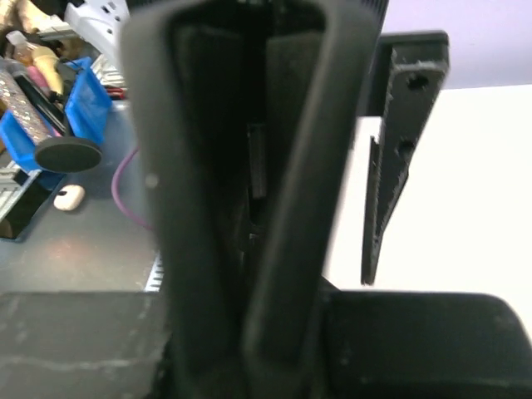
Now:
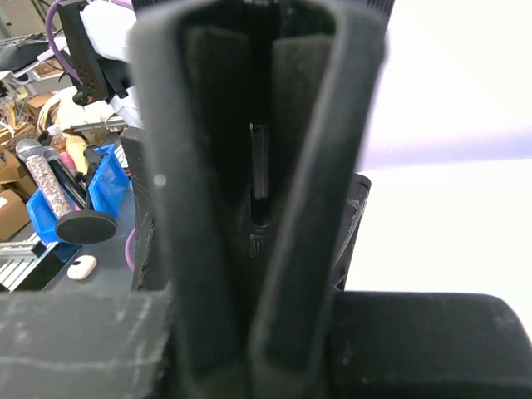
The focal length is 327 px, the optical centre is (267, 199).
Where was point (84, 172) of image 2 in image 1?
[58, 91]
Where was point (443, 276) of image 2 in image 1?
[452, 211]
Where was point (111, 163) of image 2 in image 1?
[89, 80]
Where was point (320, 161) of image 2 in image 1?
moved
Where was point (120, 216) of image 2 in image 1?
[104, 142]
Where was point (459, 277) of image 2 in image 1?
[468, 213]
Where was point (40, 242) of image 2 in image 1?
[20, 170]
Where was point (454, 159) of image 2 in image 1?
[472, 81]
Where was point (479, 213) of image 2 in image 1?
[496, 144]
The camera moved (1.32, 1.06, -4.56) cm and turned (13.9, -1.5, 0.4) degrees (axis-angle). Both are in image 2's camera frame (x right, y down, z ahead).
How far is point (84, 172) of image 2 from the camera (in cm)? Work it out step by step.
Same point in image 1: (58, 91)
Lens distortion: small
Without the rotation = (58, 91) rotated by (-13.9, 1.5, -0.4) degrees = (79, 176)
Disparity in x = 79 - 84 = -5 px, too small to triangulate
Estimated depth ≈ 77.3 cm
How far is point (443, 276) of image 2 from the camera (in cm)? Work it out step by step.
Same point in image 1: (452, 211)
Lens distortion: small
Without the rotation = (452, 211) rotated by (-13.9, 1.5, -0.4) degrees = (471, 292)
Disparity in x = 471 - 443 = 28 px
Pixels from centre = 471 - 267 = 204 px
Depth = (focal length * move right - pixels from centre * move ahead) / disparity = (327 * 1.32 - 204 * (-4.56)) / 28 = (431.64 - (-930.24)) / 28 = 1361.88 / 28 = 48.6 cm
